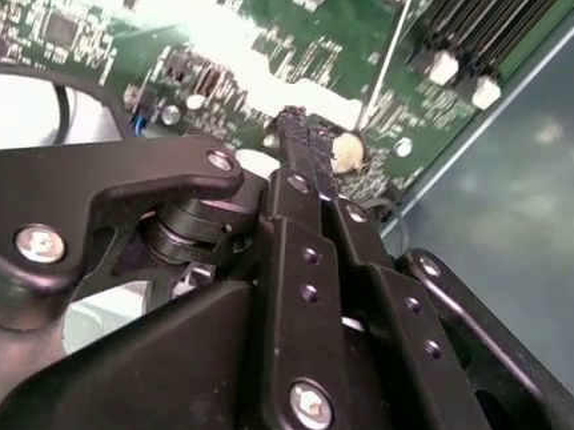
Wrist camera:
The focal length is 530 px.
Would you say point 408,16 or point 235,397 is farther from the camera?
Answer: point 408,16
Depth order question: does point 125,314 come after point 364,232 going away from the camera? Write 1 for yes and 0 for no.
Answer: 1
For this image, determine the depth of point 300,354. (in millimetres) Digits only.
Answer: 71
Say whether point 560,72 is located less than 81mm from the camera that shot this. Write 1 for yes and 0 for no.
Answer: 0
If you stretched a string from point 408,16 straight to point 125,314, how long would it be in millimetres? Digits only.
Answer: 147
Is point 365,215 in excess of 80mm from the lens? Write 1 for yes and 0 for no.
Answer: 1
